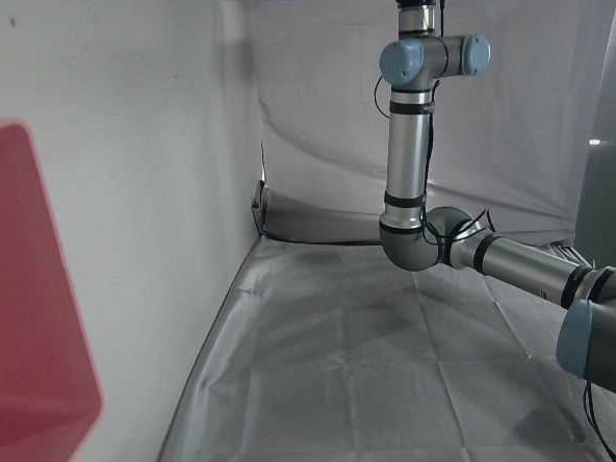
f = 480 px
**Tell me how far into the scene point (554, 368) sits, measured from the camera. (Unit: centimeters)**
84.5 centimeters

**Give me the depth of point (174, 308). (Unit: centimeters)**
78.4 centimeters

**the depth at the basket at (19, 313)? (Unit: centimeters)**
36.7 centimeters

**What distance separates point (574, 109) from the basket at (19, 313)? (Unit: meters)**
1.339 meters

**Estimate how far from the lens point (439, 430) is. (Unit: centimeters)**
72.6 centimeters

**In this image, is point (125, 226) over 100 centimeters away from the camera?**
No

